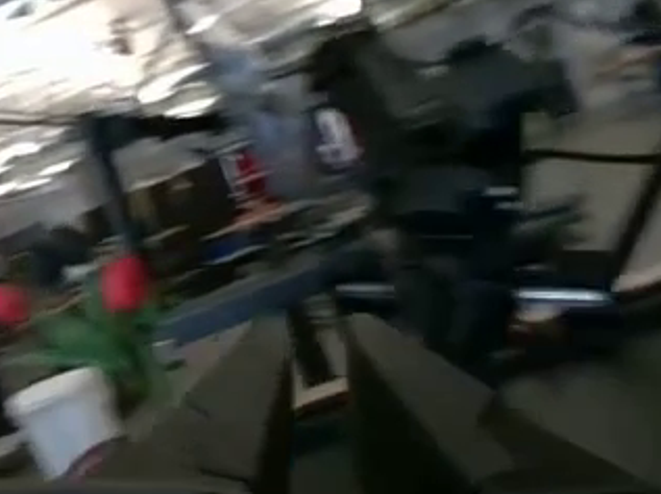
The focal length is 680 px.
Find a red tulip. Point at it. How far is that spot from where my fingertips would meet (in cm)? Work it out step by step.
Where the fingertips would meet: at (321, 341), depth ≈ 11.0 cm
Red tulip: at (124, 286), depth ≈ 54.6 cm
Ahead = object depth − fingertip depth = 54.6 − 11.0 = 43.6 cm
Right of the fingertips ≈ -11.9 cm
Down from the fingertips ≈ 3.2 cm
Straight-line distance = √(ahead² + right² + down²) = √(43.6² + (-11.9)² + 3.2²) = 45.3 cm
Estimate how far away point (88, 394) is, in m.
3.008
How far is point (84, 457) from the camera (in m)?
2.570
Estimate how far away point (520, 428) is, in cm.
6.7
